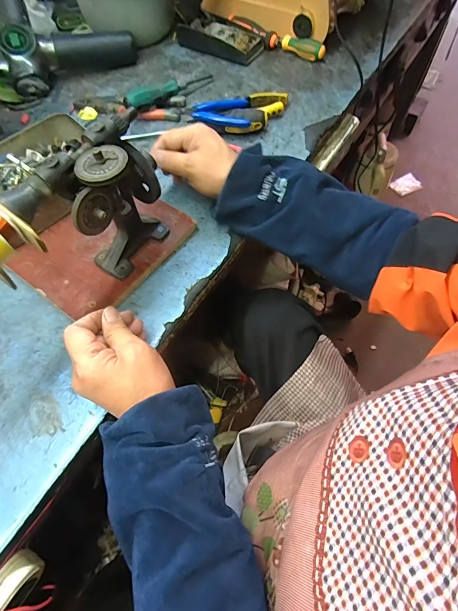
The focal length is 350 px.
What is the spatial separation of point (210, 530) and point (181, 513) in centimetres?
2.9

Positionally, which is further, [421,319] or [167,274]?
[167,274]

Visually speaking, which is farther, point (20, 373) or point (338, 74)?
point (338, 74)

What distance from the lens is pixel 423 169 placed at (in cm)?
166.0

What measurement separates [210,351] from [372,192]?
2.989ft

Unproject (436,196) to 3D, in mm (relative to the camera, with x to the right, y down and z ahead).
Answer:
(944, -491, 1642)

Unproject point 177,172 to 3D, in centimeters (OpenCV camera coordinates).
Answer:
(-6.8, -17.2, 46.6)

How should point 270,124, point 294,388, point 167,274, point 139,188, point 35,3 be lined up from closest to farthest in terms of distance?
point 139,188
point 167,274
point 294,388
point 270,124
point 35,3

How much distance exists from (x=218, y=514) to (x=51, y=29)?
913mm

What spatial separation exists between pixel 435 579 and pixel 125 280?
0.39 metres

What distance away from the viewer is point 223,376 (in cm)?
116.1

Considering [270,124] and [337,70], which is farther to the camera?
[337,70]

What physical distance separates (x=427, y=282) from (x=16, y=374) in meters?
0.45

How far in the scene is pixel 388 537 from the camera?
0.573 feet

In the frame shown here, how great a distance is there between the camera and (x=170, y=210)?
1.613 feet

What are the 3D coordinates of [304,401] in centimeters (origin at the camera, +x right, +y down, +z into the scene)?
(11.1, 14.2, 51.1)

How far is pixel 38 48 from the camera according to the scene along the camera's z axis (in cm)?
62.2

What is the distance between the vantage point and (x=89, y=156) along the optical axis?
0.32m

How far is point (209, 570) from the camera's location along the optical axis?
0.26 m

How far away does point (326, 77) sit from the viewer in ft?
2.17

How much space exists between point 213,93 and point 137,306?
1.484 feet

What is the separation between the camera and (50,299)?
0.43m

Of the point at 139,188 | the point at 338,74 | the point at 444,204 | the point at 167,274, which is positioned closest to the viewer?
the point at 139,188
